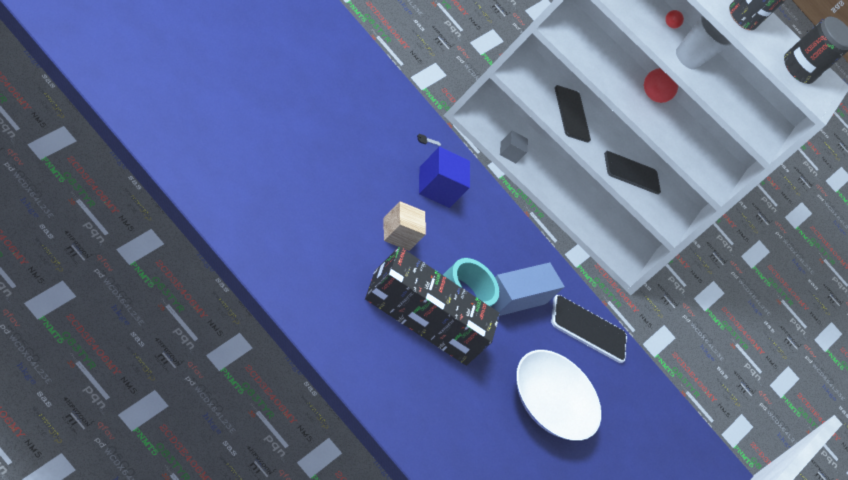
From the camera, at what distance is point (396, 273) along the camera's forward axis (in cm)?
355.9

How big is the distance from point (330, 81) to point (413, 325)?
499mm

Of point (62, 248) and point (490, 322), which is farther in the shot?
point (62, 248)

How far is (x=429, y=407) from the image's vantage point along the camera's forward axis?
354.0 cm

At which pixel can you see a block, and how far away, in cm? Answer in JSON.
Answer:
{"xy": [526, 288], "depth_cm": 375.3}

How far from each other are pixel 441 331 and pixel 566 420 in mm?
273

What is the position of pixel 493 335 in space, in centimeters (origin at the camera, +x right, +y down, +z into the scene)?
(11.1, 15.3, 360.7)

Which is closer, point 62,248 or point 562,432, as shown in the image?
point 562,432

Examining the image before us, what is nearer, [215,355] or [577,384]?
[577,384]

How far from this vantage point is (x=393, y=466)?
11.266ft

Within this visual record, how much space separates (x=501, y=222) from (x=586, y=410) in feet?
1.266

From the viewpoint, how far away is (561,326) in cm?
382.5

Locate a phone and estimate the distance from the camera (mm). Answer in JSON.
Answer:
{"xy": [589, 328], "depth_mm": 3864}

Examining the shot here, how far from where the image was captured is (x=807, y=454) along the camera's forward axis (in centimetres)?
368.2

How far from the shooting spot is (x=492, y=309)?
11.949ft

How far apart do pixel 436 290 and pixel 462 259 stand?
13.8 cm

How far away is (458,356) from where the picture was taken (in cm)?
363.3

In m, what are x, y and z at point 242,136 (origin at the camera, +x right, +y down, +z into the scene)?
(-0.294, -0.168, 3.650)

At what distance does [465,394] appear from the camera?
3605 mm
